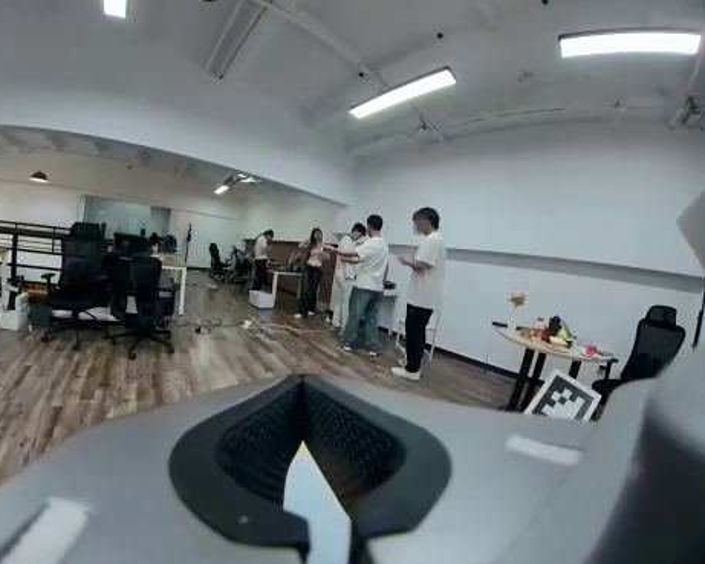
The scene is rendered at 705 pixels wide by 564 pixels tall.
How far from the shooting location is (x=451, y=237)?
10.507 ft

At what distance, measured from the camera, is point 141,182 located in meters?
3.710

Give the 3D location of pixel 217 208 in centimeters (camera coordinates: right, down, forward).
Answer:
(-331.9, -183.9, 493.5)

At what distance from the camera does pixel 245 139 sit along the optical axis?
8.459 ft

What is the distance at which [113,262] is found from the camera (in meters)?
1.150

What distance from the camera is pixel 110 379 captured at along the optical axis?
1057mm

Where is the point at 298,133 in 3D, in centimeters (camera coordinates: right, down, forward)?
(-77.7, -237.6, 318.3)

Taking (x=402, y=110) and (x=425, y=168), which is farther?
(x=425, y=168)

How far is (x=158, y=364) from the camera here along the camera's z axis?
58.33 inches

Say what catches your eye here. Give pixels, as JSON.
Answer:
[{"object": "side table", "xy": [571, 353]}]

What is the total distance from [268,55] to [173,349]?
351.5 centimetres

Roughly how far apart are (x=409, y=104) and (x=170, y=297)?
343.4 cm

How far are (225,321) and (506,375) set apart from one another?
385.9 cm

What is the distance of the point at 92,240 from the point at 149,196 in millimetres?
3717

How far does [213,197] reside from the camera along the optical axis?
4.789 meters

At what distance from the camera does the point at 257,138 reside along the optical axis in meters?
2.705

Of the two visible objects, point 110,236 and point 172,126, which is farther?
point 110,236

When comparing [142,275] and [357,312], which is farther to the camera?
[357,312]
